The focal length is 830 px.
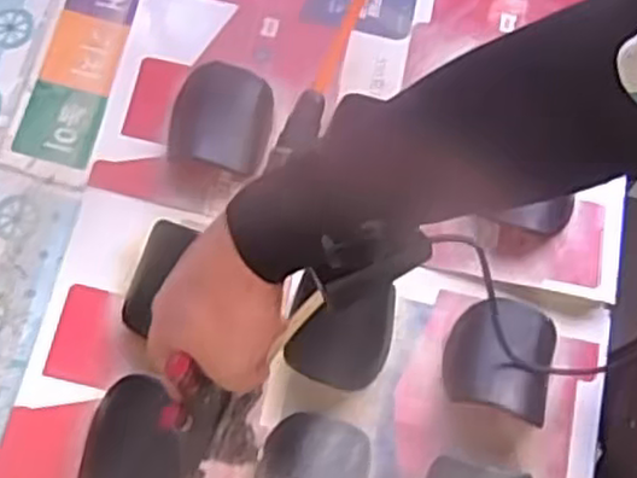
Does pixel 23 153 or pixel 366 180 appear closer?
pixel 366 180

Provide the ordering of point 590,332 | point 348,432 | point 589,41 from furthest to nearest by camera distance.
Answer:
point 590,332
point 348,432
point 589,41

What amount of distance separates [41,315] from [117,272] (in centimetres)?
7.1

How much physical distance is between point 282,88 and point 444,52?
15.6 cm

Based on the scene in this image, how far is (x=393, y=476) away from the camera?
2.217 feet

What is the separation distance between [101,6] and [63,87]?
8.8cm

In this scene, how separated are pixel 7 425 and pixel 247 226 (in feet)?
1.02

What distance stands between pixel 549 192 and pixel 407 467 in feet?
1.05

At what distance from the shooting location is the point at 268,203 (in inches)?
18.51

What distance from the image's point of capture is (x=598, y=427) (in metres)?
0.70

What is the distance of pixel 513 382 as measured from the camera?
2.149ft

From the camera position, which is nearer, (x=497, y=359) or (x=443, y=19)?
(x=497, y=359)

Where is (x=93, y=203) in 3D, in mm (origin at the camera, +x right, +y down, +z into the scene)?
(-195, -31, 713)

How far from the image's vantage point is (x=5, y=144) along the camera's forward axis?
0.72 m

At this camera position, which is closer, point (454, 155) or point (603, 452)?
point (454, 155)

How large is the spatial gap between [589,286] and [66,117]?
476mm

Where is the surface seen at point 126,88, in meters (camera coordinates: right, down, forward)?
(-0.175, -0.137, 0.748)

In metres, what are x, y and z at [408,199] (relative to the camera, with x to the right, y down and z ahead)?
(0.050, -0.022, 0.466)

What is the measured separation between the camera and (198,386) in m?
0.49

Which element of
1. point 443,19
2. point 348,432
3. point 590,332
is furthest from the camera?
point 443,19

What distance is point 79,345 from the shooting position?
0.68m

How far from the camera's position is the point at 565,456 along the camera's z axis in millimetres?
684

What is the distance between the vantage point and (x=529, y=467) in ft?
2.23
